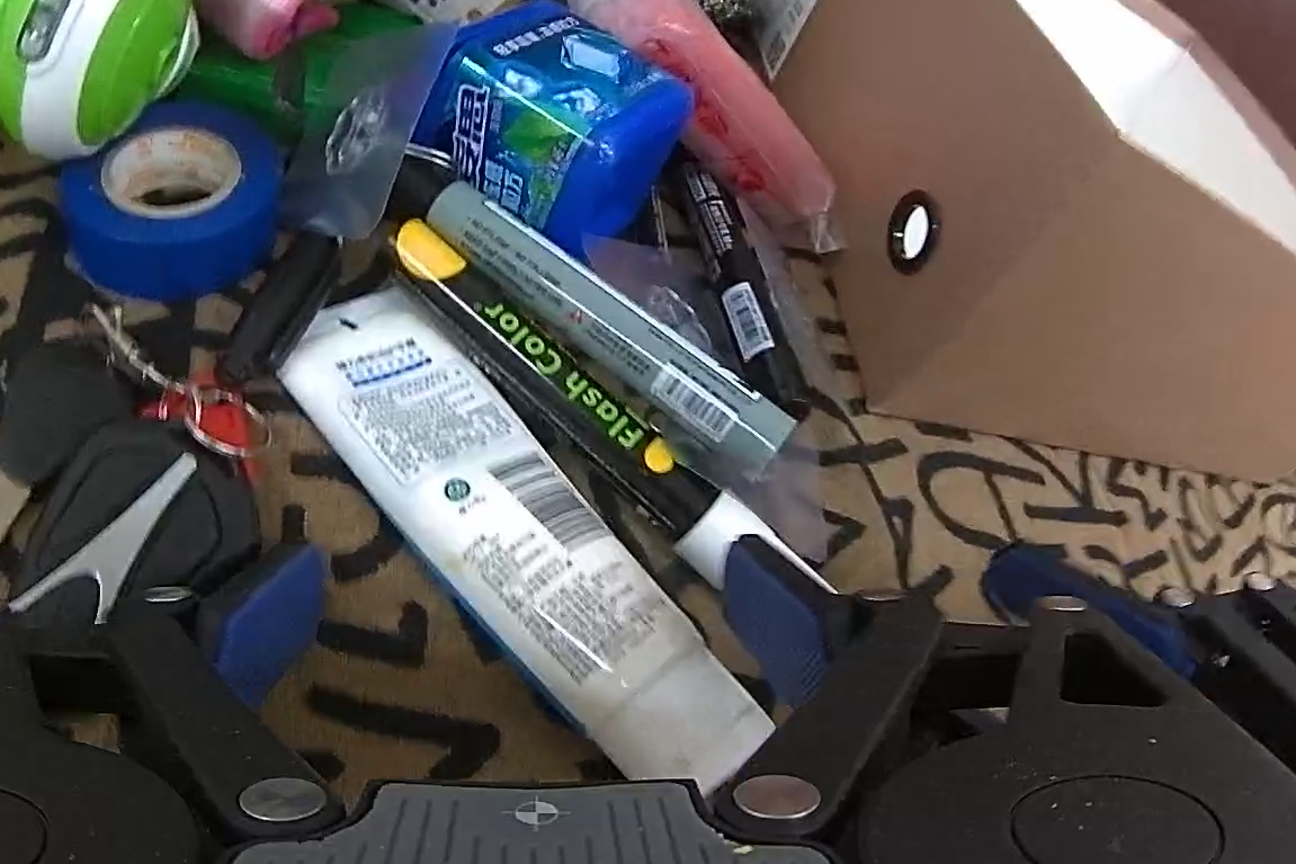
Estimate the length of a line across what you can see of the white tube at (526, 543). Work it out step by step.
Actual size ~ 3.2 cm
Endpoints: (460, 600), (580, 498)
Size in pixels = sqrt((580 - 460)**2 + (600 - 498)**2) = 157 px
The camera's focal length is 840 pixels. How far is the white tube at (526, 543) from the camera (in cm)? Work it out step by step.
Depth = focal length * actual size / size in pixels = 840 * 3.2 / 157 = 17.1 cm
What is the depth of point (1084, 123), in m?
0.170
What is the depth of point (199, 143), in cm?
20.2
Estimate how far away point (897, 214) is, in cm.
24.7
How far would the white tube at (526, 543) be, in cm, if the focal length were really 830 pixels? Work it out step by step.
Depth = focal length * actual size / size in pixels = 830 * 3.2 / 157 = 16.9 cm
